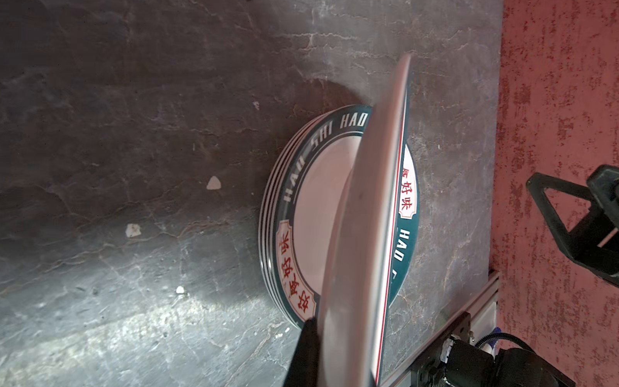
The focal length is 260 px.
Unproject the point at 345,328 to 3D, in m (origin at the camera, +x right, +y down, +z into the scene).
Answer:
(0.010, 0.034, 0.071)

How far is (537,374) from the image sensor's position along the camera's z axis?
0.307 m

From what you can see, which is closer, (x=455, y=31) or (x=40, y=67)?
(x=40, y=67)

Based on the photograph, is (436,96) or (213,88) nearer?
(213,88)

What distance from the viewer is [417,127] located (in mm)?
326

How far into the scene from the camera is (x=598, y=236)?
222 millimetres

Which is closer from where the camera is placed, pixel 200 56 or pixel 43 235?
pixel 43 235

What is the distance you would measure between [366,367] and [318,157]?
0.444 feet

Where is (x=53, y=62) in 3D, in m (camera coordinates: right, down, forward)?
(-0.115, -0.056, 0.125)

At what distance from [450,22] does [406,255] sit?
0.330 metres

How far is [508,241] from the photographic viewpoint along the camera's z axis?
599 millimetres

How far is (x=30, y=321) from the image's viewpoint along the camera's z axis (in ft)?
0.425

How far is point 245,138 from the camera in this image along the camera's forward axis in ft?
0.605

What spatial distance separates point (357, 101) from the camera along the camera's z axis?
0.827 ft

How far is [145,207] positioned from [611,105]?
0.741 m

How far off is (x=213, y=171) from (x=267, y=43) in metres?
0.095

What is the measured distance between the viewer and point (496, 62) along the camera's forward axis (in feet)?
1.646

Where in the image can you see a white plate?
(364, 235)
